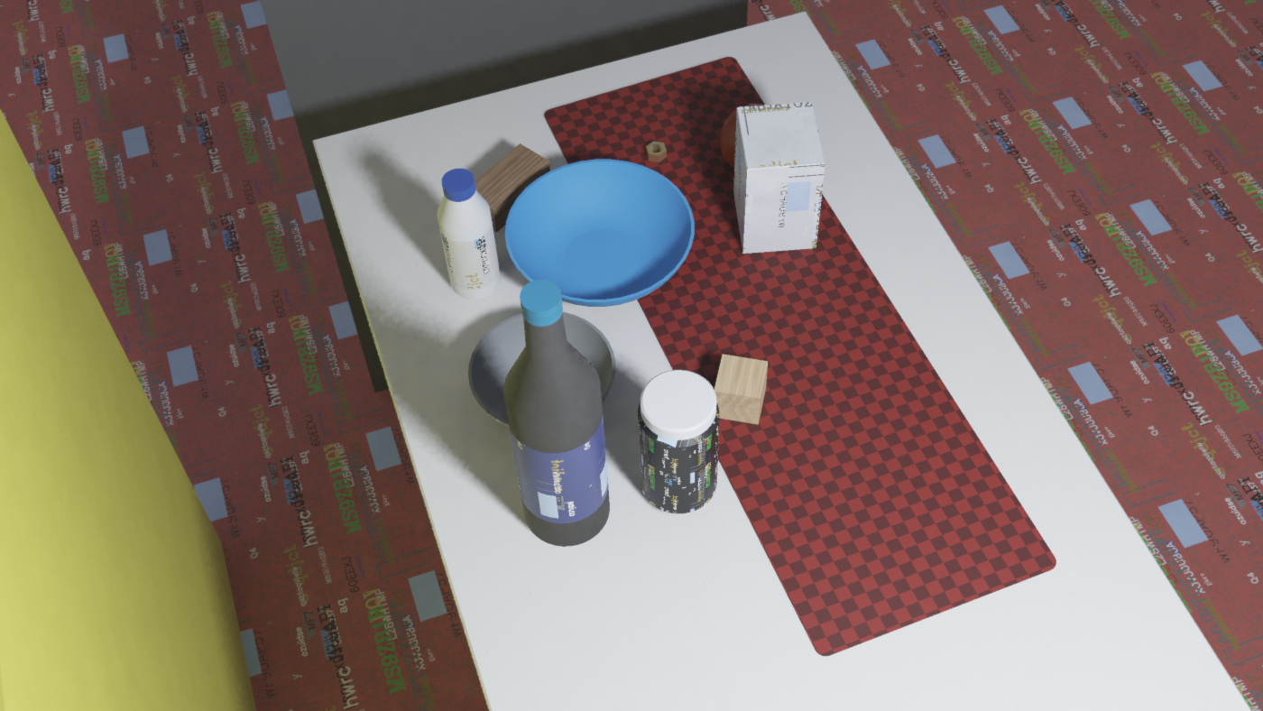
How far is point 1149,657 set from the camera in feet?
3.976

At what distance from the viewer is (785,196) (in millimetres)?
1412

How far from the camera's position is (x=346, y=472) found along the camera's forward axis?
2.192m

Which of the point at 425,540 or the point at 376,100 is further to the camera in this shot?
the point at 425,540

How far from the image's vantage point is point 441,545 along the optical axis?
50.88 inches

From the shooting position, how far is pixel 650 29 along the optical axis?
1.891 m

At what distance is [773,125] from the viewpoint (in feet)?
4.630

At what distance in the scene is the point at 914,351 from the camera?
1399 mm

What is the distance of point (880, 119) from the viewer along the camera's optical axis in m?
2.592

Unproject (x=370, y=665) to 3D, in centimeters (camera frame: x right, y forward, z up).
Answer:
(-35.3, 200.8, -41.9)

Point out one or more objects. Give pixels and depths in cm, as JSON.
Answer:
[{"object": "block", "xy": [510, 181], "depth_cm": 149.7}, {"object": "cube", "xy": [741, 388], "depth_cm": 132.9}]

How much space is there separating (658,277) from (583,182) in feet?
0.448

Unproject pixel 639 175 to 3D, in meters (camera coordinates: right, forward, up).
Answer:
(0.008, 1.487, 0.180)

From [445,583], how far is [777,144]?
944 millimetres

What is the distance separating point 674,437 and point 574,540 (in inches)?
5.77

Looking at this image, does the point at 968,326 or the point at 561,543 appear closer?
the point at 561,543

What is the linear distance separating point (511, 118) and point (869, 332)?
46.5cm

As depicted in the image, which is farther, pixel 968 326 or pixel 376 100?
pixel 376 100
